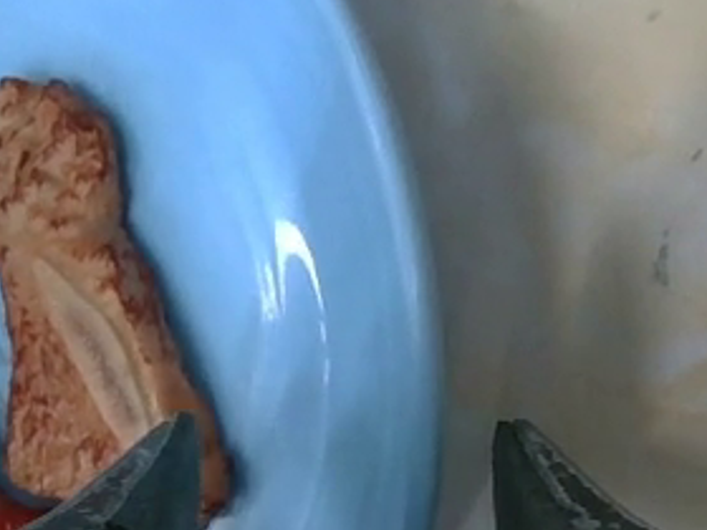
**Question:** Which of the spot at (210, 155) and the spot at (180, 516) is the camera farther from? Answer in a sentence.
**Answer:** I think the spot at (210, 155).

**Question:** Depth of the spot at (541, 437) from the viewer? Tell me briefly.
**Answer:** 0.137 m, roughly.

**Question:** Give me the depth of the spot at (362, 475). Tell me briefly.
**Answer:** Roughly 0.149 m.

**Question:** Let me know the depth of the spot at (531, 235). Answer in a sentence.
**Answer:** Its depth is about 0.147 m.

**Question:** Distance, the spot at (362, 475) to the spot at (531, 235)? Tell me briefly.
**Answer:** Straight line: 0.040 m.

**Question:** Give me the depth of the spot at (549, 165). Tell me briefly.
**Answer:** Around 0.145 m.

